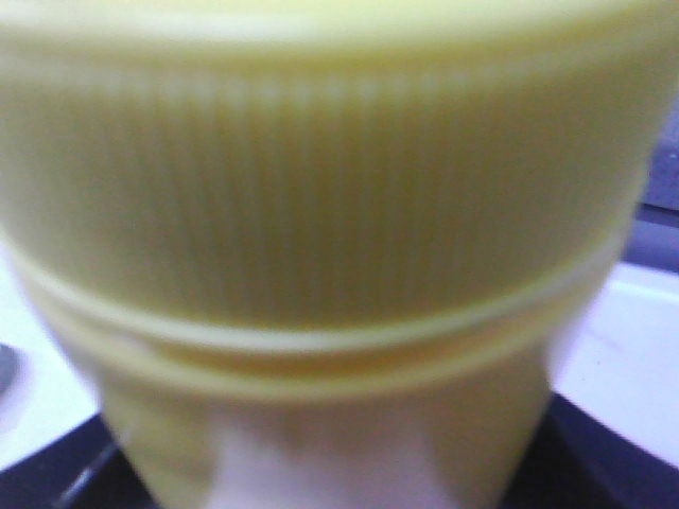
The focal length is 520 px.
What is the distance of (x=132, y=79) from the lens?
3.63 inches

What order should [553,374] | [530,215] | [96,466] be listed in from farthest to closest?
[553,374] > [530,215] > [96,466]

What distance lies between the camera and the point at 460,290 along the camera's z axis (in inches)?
4.57

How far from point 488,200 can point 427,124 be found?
25 millimetres

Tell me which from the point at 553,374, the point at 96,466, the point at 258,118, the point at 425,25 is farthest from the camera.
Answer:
the point at 553,374

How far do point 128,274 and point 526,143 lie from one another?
0.09 metres

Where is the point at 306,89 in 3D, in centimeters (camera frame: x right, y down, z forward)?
(-0.5, -2.6, 8.8)

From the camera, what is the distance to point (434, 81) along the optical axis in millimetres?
98

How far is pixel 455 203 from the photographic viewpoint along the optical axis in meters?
0.10

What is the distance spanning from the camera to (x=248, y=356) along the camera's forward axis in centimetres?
8.8

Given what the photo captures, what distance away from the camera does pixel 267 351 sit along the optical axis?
8.8 cm

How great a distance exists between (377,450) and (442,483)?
11 millimetres

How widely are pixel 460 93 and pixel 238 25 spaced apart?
44mm

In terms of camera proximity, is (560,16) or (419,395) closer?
(419,395)

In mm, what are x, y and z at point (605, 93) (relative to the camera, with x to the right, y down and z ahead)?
(79, -44, 155)

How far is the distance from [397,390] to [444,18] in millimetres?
77

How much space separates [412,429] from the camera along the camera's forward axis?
3.13 inches

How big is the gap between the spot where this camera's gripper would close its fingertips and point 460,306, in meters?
0.03

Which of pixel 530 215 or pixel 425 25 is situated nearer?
pixel 425 25

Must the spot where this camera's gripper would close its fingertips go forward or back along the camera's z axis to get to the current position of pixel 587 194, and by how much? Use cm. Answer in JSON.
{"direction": "forward", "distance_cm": 5.5}

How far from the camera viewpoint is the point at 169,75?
3.57 inches

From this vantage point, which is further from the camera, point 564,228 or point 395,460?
point 564,228

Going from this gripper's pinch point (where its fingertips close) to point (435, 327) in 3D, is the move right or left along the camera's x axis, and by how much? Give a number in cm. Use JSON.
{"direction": "right", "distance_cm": 1.7}

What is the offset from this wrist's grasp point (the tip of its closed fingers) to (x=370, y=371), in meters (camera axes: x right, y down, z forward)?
(0.003, -0.009, -0.025)

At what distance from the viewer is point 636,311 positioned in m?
0.32

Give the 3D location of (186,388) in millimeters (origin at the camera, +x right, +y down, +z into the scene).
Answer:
(-24, 23, 83)

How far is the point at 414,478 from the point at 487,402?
0.02 m
